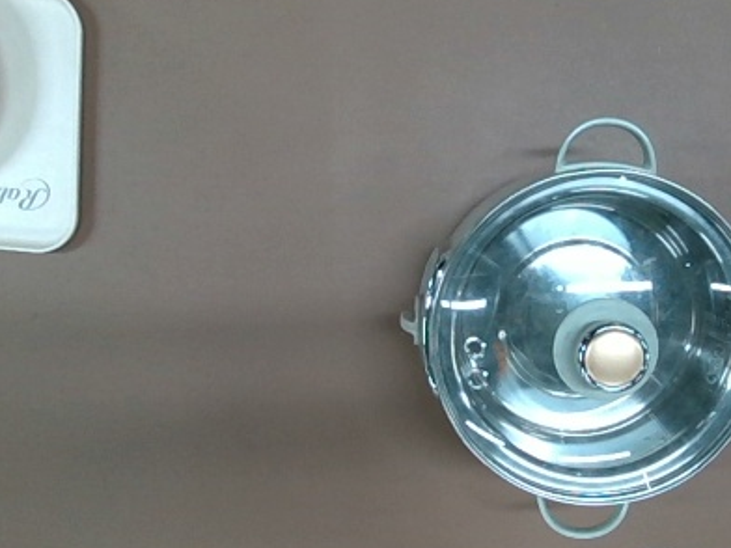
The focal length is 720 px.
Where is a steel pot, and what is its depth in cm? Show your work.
Pixel: (588, 323)
Edges: (470, 446), (720, 219)
Span in the image = √((720 - 470)² + (446 - 219)²) = 338 px
Actual span ≈ 24.1 cm
Distance = focal length × actual span / span in the image = 720 × 24.1 / 338 = 51.3 cm
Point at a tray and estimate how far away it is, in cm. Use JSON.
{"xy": [12, 196], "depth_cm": 62.0}
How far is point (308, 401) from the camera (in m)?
0.651
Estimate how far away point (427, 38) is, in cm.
61.2
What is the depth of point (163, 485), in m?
0.659
